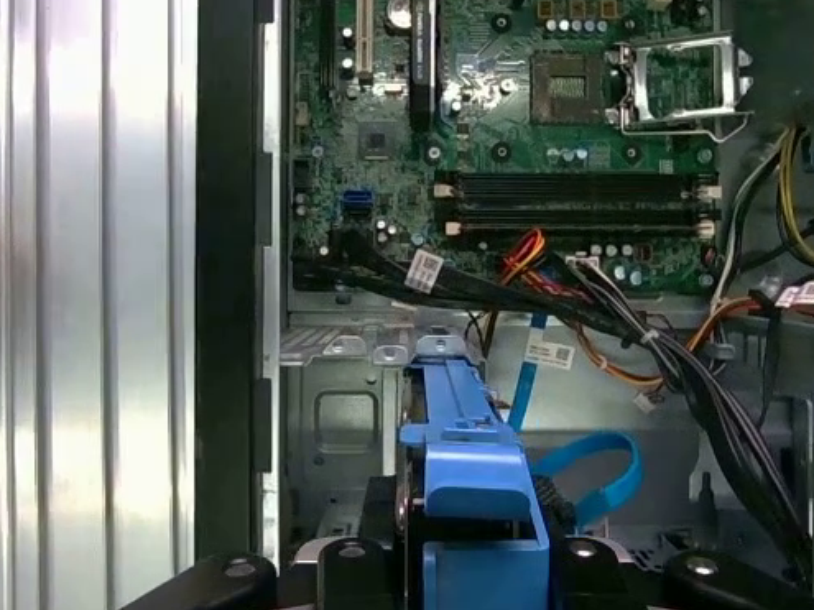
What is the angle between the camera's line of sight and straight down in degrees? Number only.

4

